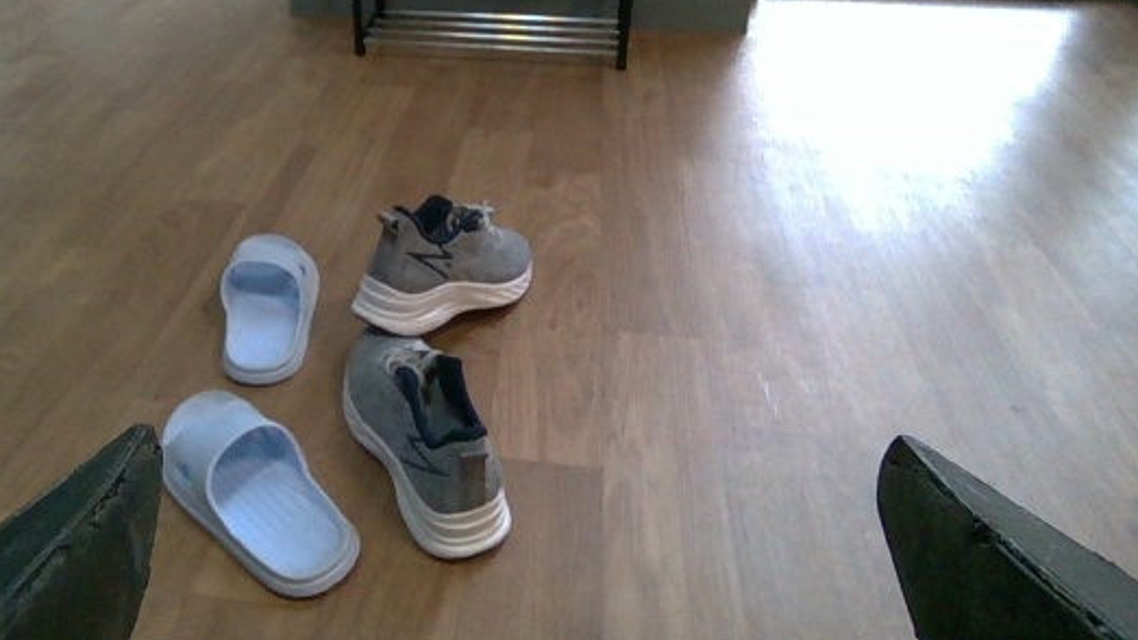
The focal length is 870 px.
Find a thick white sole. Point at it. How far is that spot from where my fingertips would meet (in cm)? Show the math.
Where the fingertips would meet: pixel (518, 457), depth ≈ 10.0 cm
Thick white sole: pixel (399, 312), depth ≈ 85.1 cm
Ahead = object depth - fingertip depth = 85.1 - 10.0 = 75.1 cm
Right of the fingertips ≈ -5.8 cm
Down from the fingertips ≈ 2.6 cm
Straight-line distance = √(ahead² + right² + down²) = √(75.1² + (-5.8)² + 2.6²) = 75.4 cm
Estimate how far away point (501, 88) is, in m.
1.498
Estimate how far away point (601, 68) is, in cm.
157.8
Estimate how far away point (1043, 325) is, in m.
0.932
